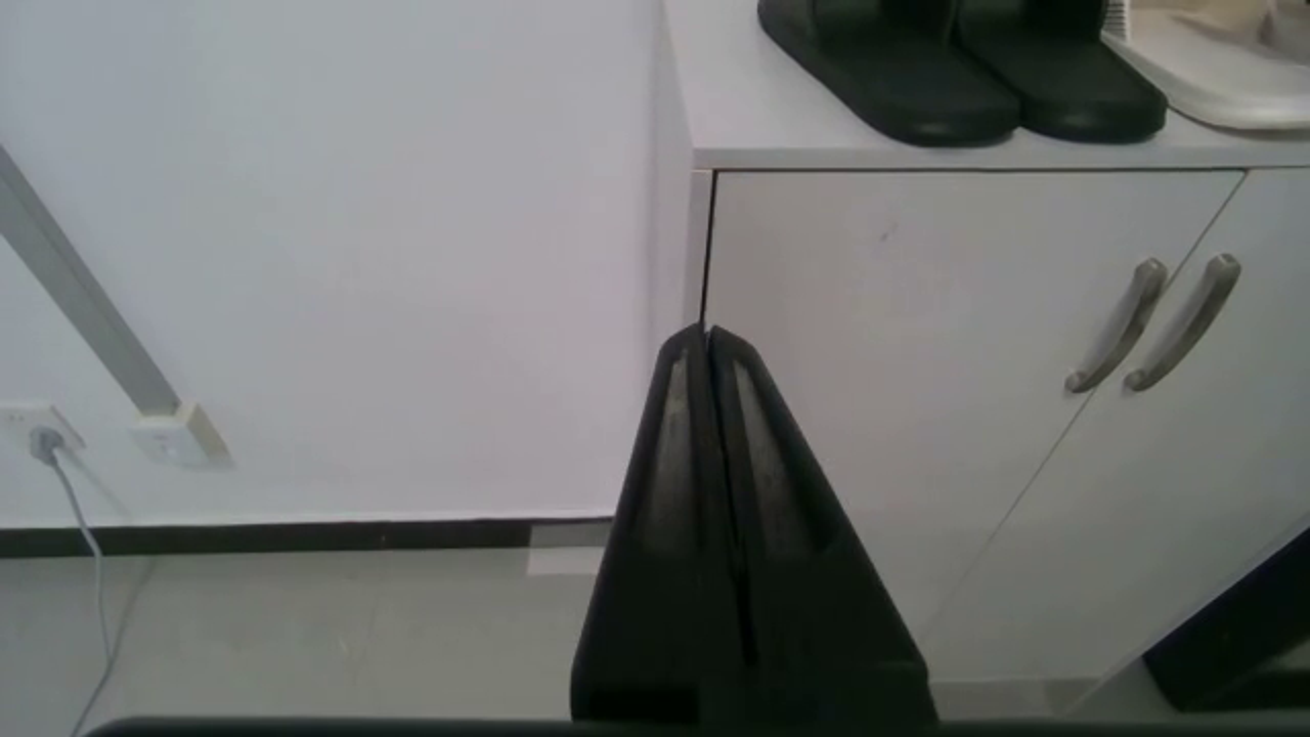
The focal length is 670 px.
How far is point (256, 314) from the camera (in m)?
0.621
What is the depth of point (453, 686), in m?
0.788
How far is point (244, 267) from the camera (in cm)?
58.6
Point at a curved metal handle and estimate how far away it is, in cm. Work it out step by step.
Location: (1085, 379)
Edge pixels: (1082, 391), (1161, 265)
Apparent size = √((1161 - 1082)² + (391 - 265)²) = 149 px
Real size ≈ 7.8 cm
Distance = focal length · real size / apparent size = 670 · 7.8 / 149 = 35.1 cm
